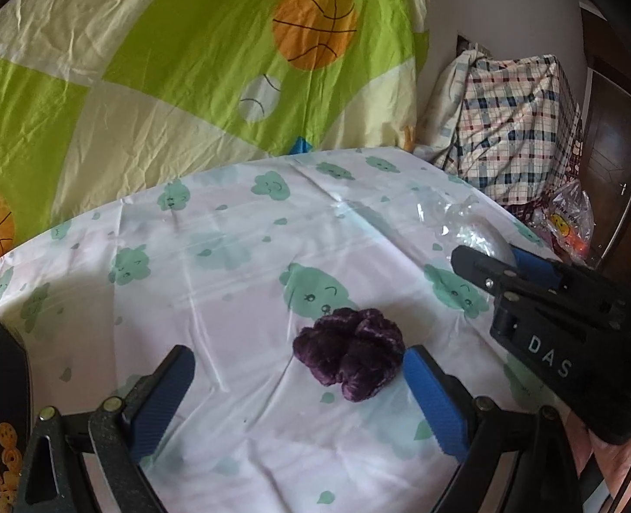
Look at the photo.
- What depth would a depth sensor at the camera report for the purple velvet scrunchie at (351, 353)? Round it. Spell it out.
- Twelve centimetres.
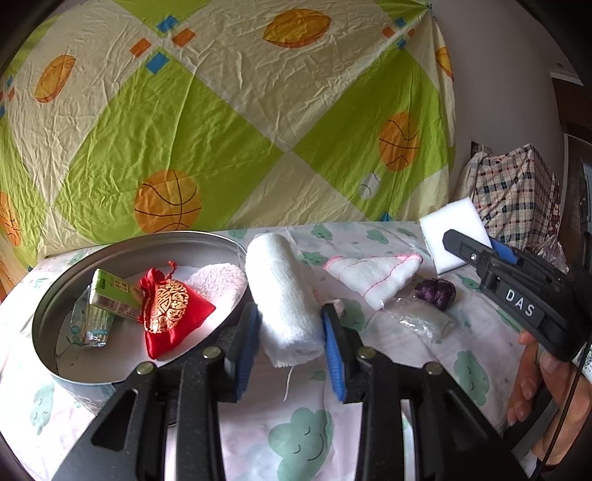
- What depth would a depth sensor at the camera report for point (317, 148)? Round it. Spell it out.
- Forty-four centimetres.
